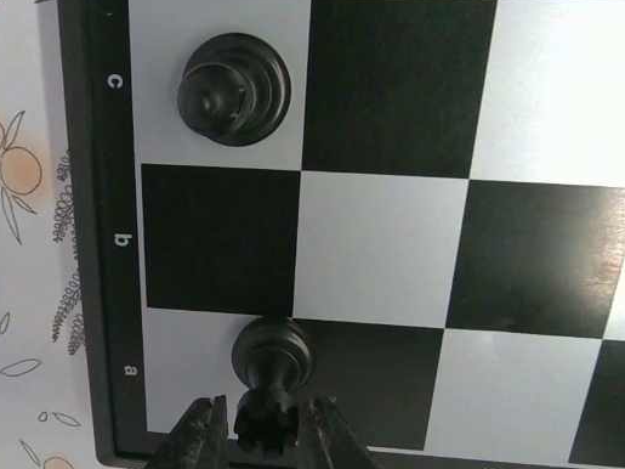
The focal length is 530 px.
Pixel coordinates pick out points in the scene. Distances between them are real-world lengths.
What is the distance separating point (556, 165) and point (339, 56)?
0.045 m

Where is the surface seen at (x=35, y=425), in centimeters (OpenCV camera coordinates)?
(-7.9, 5.5, 14.1)

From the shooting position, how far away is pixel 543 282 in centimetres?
10.9

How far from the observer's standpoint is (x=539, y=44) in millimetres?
95

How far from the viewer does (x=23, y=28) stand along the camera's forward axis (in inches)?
4.23

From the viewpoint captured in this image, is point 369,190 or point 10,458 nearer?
point 369,190

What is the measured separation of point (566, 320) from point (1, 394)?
0.143 metres

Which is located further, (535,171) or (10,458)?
(10,458)

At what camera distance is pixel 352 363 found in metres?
0.115

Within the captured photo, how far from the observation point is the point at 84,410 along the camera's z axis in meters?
0.139

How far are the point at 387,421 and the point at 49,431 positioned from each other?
0.313ft

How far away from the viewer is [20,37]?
0.108 m

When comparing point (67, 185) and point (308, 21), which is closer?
point (308, 21)

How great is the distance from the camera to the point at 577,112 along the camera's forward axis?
0.099 meters

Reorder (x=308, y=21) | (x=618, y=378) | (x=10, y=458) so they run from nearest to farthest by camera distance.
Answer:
1. (x=308, y=21)
2. (x=618, y=378)
3. (x=10, y=458)

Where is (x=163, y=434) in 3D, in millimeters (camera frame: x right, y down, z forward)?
(-36, 47, 121)

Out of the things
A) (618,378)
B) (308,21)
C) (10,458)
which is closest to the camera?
(308,21)

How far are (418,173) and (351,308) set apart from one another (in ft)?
0.101

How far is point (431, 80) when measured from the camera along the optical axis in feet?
0.317

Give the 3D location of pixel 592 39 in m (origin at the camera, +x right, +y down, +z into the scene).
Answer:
(0.047, -0.033, 0.095)

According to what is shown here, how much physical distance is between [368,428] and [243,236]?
5.3cm

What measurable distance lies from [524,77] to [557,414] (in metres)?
0.072

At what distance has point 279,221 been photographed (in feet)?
0.344
